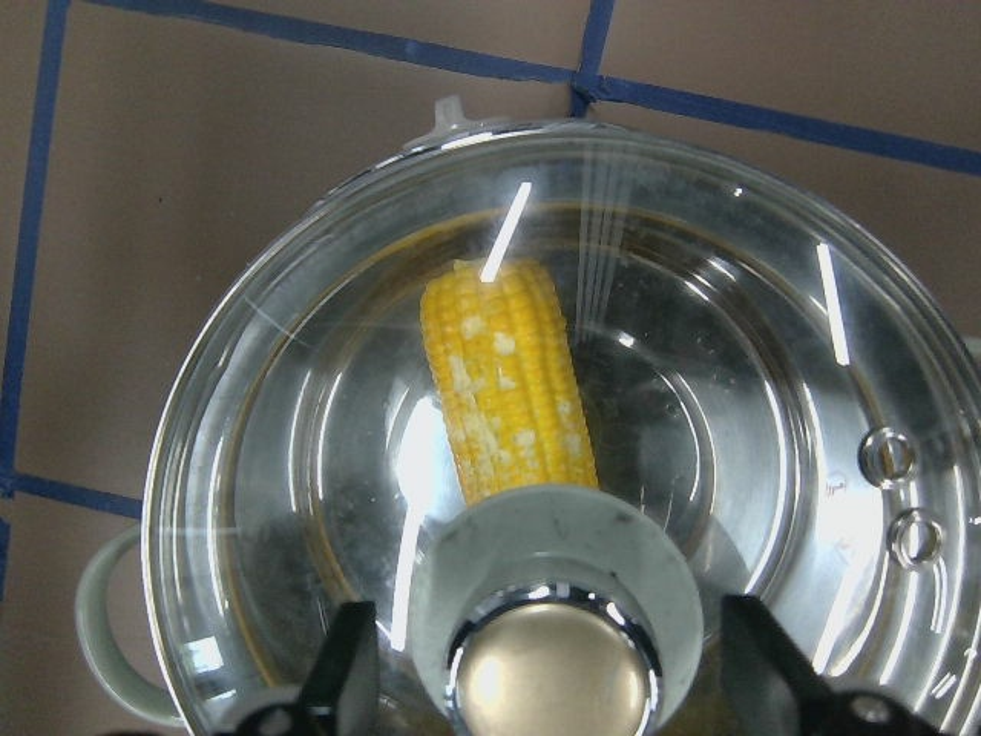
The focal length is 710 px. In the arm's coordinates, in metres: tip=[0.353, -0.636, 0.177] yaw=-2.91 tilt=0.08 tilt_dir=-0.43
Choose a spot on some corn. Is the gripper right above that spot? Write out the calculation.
Corn: at (495, 344)
Going straight down, the gripper lands at: (546, 624)
Error right in the picture ≈ -0.015 m
Error up in the picture ≈ 0.061 m
Picture right, in the arm's axes = (cos(yaw), sin(yaw)) = (cos(-2.91), sin(-2.91)) = (-0.973, -0.230)
Picture up, in the arm's axes = (-sin(yaw), cos(yaw)) = (0.230, -0.973)
Move = error right × picture right + error up × picture up = -0.015 × (-0.973, -0.230) + 0.061 × (0.230, -0.973) = (0.029, -0.056) m
New position = tip + move = (0.353, -0.636) + (0.029, -0.056) = (0.382, -0.692) m
Length of the move = √(0.029² + (-0.056)²) = 0.063 m
Lined up (within 0.02 m)? 0.063 ≥ 0.02, so no
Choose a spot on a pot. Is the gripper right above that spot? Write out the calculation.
Pot: at (777, 391)
Going straight down, the gripper lands at: (546, 624)
Error right in the picture ≈ 0.082 m
Error up in the picture ≈ 0.041 m
Picture right, in the arm's axes = (cos(yaw), sin(yaw)) = (cos(-2.91), sin(-2.91)) = (-0.973, -0.230)
Picture up, in the arm's axes = (-sin(yaw), cos(yaw)) = (0.230, -0.973)
Move = error right × picture right + error up × picture up = 0.082 × (-0.973, -0.230) + 0.041 × (0.230, -0.973) = (-0.070, -0.059) m
New position = tip + move = (0.353, -0.636) + (-0.070, -0.059) = (0.283, -0.695) m
Length of the move = √((-0.070)² + (-0.059)²) = 0.092 m
Lined up (within 0.02 m)? 0.092 ≥ 0.02, so no
